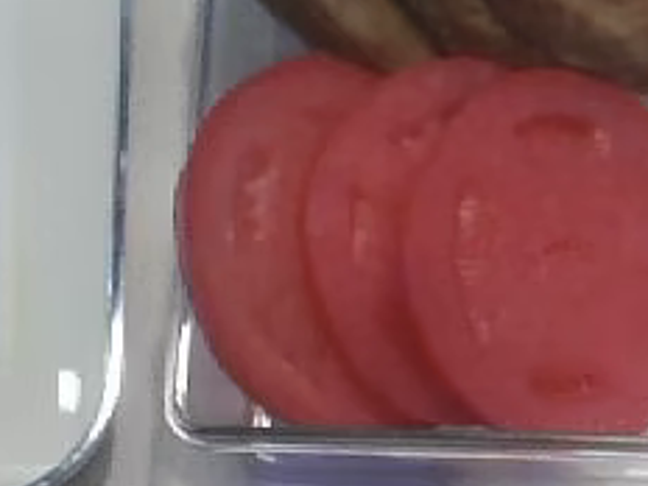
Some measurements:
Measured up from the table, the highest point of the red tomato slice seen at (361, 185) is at 48 mm.
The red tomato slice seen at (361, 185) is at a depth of 283 mm.
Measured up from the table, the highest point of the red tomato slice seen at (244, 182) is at 57 mm.
